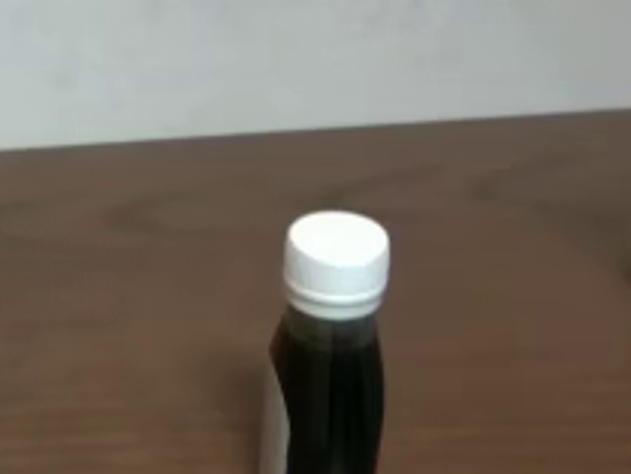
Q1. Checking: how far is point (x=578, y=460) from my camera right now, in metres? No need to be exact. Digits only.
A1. 0.38

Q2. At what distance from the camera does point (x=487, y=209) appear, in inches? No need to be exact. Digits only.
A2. 22

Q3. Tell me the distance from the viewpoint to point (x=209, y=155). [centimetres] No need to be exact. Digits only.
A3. 60

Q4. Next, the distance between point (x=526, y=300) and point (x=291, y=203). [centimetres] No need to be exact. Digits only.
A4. 14

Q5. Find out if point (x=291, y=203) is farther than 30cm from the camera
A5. yes

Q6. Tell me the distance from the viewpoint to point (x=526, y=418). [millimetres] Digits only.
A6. 400

